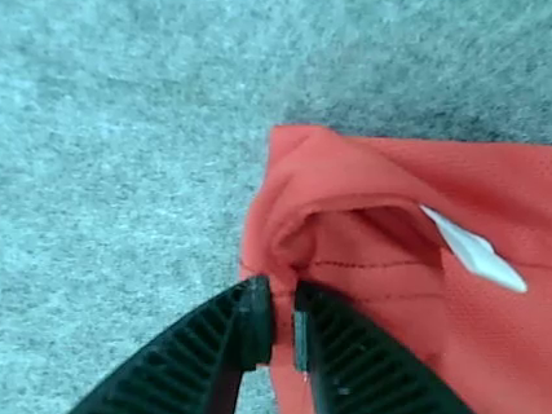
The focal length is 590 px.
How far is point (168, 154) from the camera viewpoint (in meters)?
0.13

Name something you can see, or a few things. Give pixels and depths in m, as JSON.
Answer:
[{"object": "red shirt", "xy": [546, 316], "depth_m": 0.140}]

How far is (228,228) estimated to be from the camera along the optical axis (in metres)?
0.14

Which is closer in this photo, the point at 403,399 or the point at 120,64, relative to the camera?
the point at 403,399

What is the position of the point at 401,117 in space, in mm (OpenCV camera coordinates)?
(27, -19, 126)

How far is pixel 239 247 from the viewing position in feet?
0.47

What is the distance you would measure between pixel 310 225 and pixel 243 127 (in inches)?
1.03

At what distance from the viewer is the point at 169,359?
0.10 metres

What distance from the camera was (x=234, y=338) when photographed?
115 millimetres

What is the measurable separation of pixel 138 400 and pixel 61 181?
0.06m

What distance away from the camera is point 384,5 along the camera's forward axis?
0.12 m

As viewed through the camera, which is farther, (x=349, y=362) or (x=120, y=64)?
(x=120, y=64)

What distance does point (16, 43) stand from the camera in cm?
12.2

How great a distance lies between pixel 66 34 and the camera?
121 mm

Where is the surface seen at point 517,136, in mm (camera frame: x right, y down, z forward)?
(52, -15, 125)

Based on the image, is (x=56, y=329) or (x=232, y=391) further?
(x=56, y=329)
